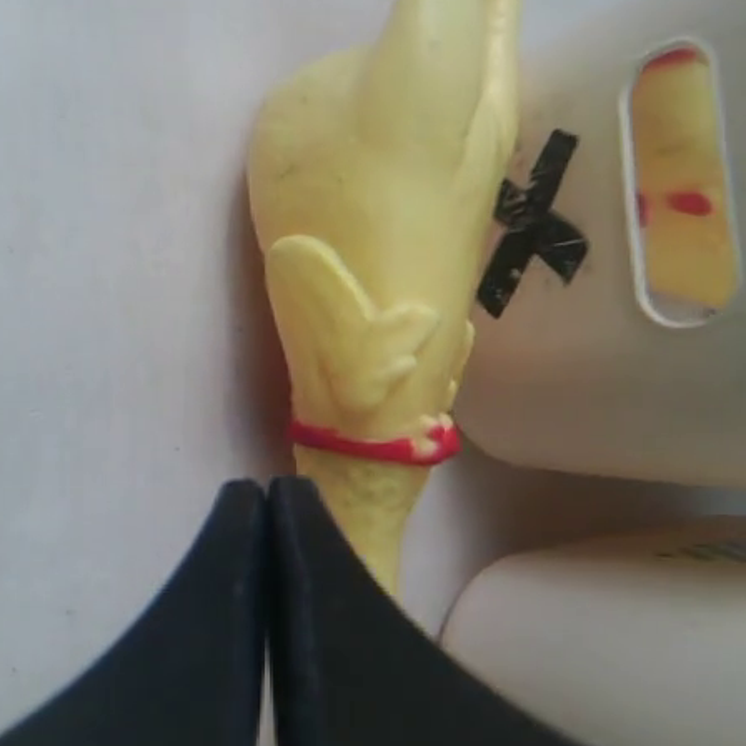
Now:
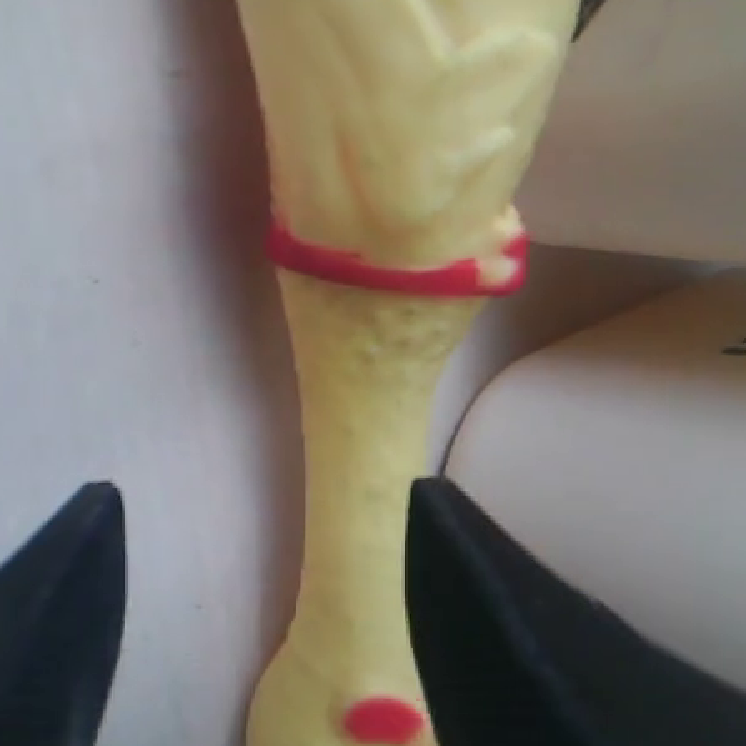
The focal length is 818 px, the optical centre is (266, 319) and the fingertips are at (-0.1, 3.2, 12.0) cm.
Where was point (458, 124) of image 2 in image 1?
[382, 354]
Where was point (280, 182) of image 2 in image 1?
[292, 389]
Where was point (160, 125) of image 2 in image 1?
[226, 359]
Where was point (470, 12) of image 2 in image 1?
[386, 295]
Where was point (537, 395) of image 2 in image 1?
[515, 583]
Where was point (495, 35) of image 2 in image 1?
[400, 307]
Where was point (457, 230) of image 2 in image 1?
[394, 419]
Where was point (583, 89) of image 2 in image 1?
[504, 352]
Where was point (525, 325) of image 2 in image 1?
[508, 534]
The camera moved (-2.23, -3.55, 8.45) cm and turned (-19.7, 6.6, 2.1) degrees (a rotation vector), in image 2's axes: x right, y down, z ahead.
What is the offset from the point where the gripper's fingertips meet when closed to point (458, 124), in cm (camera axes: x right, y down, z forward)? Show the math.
In image 1: (382, 354)
Lens distortion: small
Corrected for the turn = (382, 354) rotated by (19.7, -6.6, -2.1) degrees = (285, 63)
Parallax in x = 285 - 458 = -173 px
Pixels from centre = 285 - 266 = 19 px
Depth = (focal length × move right - pixels from centre × move ahead) / parallax = (818 × (-2.23) - 19 × 8.45) / (-173) = (-1824.14 - 160.55) / (-173) = -1984.69 / (-173) = 11.5 cm
Right of the camera = (x - centre x) × depth / focal length = (458 - 266) × 11.5 / 818 = 2.7 cm
Down from the camera = (y - centre y) × depth / focal length = (124 - 319) × 11.5 / 818 = -2.7 cm
From the fingertips = (right, down, depth) - fingertips = (2.7, -2.7, 11.5) - (-0.1, 3.2, 12.0) = (2.8, -5.9, -0.5) cm
Between the fingers? no
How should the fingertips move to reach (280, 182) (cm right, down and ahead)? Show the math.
In image 1: (292, 389)
Lens distortion: small
Corrected for the turn = (292, 389) rotated by (19.7, -6.6, -2.1) degrees = (193, 103)
Parallax in x = 193 - 280 = -87 px
Pixels from centre = 193 - 266 = -73 px
Depth = (focal length × move right - pixels from centre × move ahead) / parallax = (818 × (-2.23) - (-73) × 8.45) / (-87) = (-1824.14 - (-616.85)) / (-87) = -1207.29 / (-87) = 13.9 cm
Right of the camera = (x - centre x) × depth / focal length = (280 - 266) × 13.9 / 818 = 0.2 cm
Down from the camera = (y - centre y) × depth / focal length = (182 - 319) × 13.9 / 818 = -2.3 cm
From the fingertips = (right, down, depth) - fingertips = (0.2, -2.3, 13.9) - (-0.1, 3.2, 12.0) = (0.3, -5.5, 1.9) cm
Between the fingers? no
